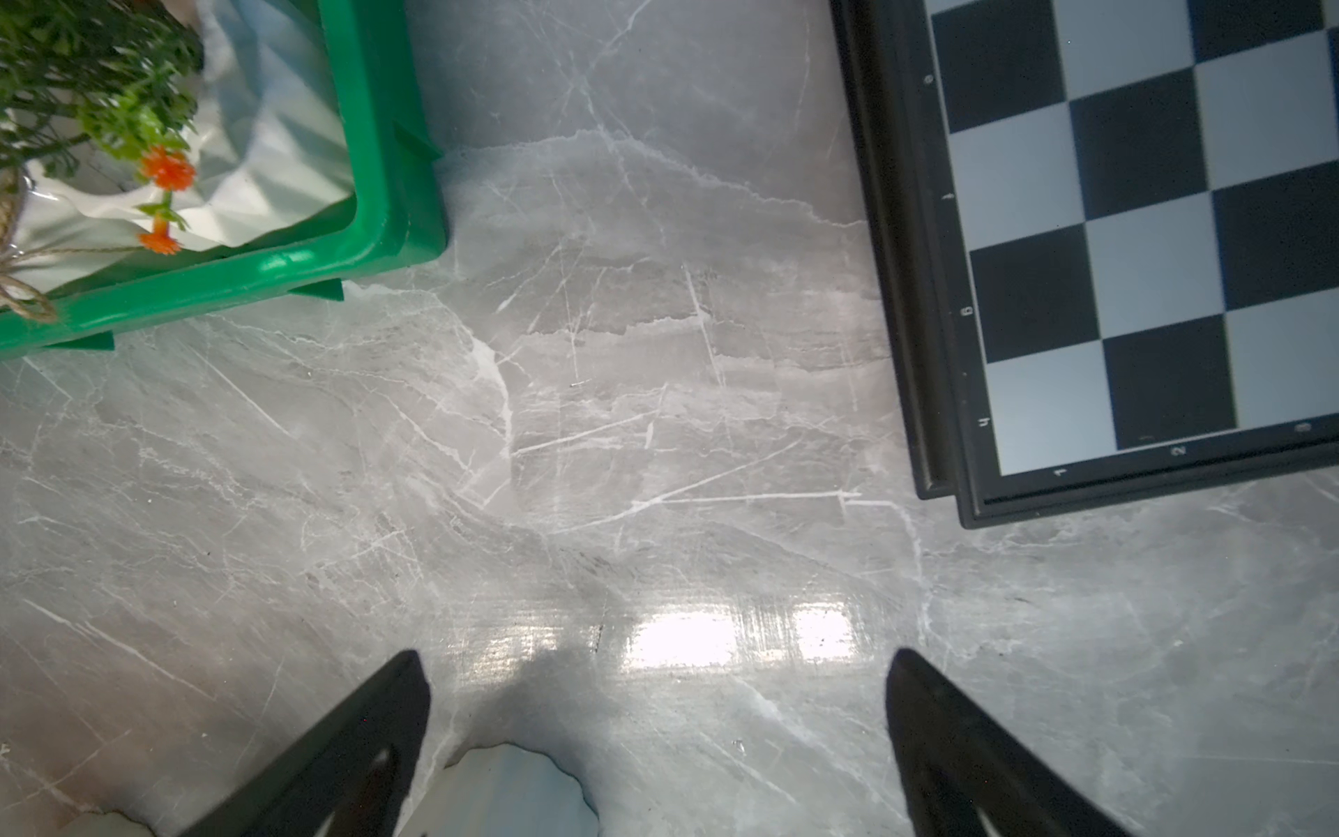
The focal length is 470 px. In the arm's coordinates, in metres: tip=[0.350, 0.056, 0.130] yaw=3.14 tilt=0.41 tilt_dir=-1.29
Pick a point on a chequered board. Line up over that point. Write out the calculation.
Chequered board: pixel (1130, 239)
Going straight down, the gripper lands at: (691, 511)
Gap right in the picture ≈ 0.142 m
Gap up in the picture ≈ 0.098 m
Picture right, in the arm's axes = (cos(yaw), sin(yaw)) = (cos(3.14), sin(3.14)) = (-1.000, 0.002)
Picture up, in the arm's axes = (-sin(yaw), cos(yaw)) = (-0.002, -1.000)
Move = gap right × picture right + gap up × picture up = 0.142 × (-1.000, 0.002) + 0.098 × (-0.002, -1.000) = (-0.142, -0.098) m
Target = tip + move = (0.350, 0.056) + (-0.142, -0.098) = (0.208, -0.042) m
Length of the move = √((-0.142)² + (-0.098)²) = 0.173 m
Lined up already (within 0.02 m)? 0.173 ≥ 0.02, so no
